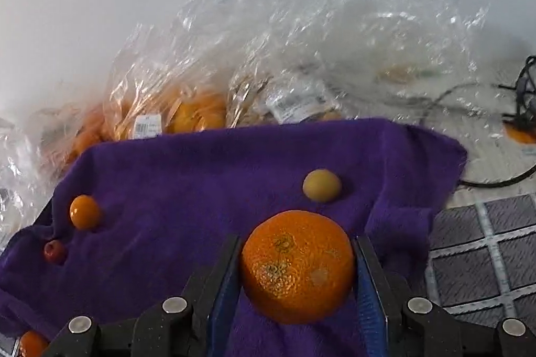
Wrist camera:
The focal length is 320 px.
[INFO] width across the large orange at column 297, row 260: 1.4 in.
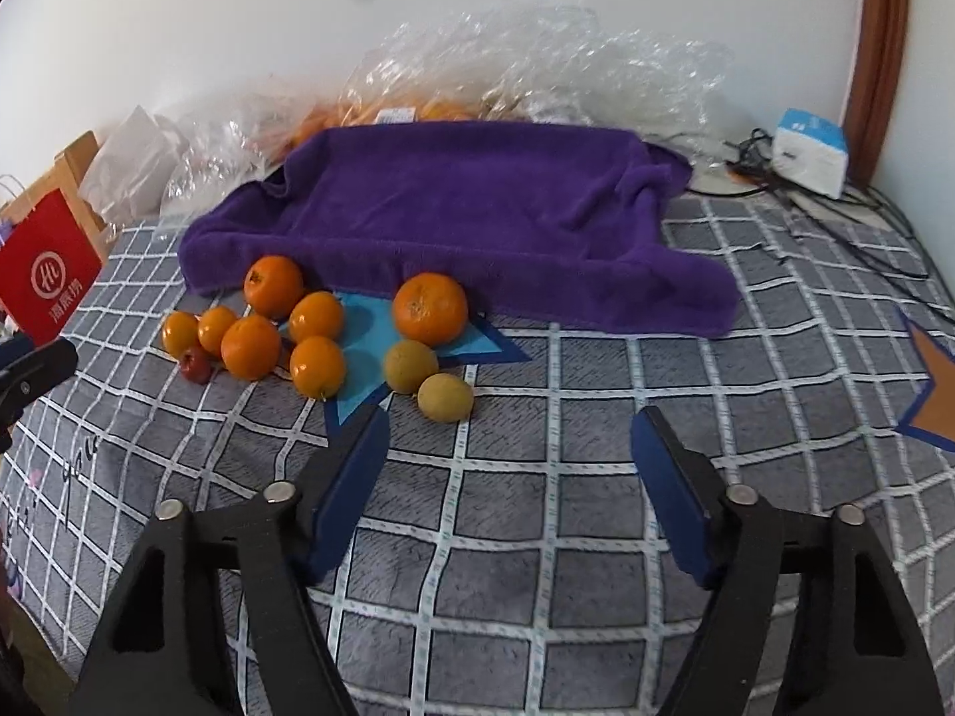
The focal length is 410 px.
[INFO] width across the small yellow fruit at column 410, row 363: 1.1 in.
